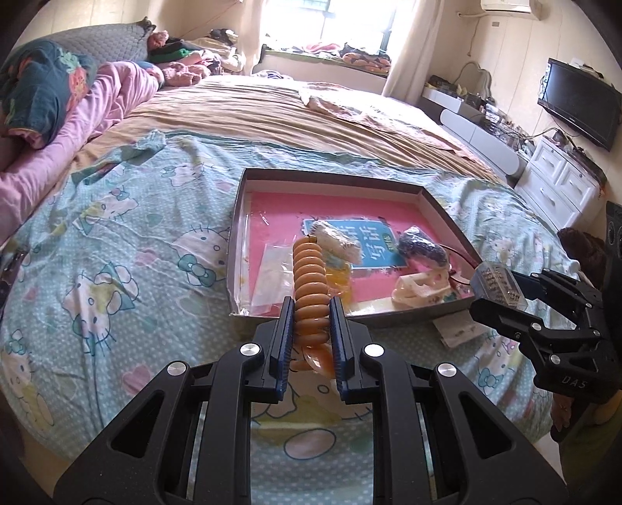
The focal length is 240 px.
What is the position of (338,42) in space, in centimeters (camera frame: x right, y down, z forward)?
(35.0, -256.3, 215.5)

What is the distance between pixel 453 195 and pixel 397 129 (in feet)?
1.49

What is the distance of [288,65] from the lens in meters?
2.13

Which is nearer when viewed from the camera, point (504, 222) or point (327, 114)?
point (504, 222)

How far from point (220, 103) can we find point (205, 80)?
0.76 m

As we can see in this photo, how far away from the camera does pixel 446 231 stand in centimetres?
33.0

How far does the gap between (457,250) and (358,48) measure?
294.2cm

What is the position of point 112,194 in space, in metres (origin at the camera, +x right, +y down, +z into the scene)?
(-0.317, -0.086, 0.280)

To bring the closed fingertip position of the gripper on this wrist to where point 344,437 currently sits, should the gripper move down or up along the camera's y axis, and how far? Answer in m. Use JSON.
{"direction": "down", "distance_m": 0.107}

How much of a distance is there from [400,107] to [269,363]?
1652mm

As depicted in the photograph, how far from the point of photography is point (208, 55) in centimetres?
134.7

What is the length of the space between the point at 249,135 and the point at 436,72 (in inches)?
114.63

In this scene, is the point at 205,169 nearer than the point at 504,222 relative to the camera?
Yes

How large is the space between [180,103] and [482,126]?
2.36 m

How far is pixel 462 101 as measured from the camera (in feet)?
5.18

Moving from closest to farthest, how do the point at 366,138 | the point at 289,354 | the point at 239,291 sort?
the point at 289,354
the point at 239,291
the point at 366,138

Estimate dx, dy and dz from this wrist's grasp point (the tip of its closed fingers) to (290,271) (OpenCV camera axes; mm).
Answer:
(-17, -14, 83)

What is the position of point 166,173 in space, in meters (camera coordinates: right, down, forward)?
(-0.251, -0.131, 0.349)

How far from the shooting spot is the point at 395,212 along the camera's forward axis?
36.6 cm

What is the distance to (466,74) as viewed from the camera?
1.85m

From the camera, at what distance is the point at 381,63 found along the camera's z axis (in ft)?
6.88

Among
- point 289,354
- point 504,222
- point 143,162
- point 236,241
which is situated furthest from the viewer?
point 504,222

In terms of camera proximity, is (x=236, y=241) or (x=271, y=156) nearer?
(x=236, y=241)

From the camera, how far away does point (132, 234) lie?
242mm

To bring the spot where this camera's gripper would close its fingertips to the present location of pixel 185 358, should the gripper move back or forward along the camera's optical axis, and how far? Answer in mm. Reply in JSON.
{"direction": "forward", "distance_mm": 28}

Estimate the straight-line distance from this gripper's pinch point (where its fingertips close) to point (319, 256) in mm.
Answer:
31

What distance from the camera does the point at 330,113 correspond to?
0.71m
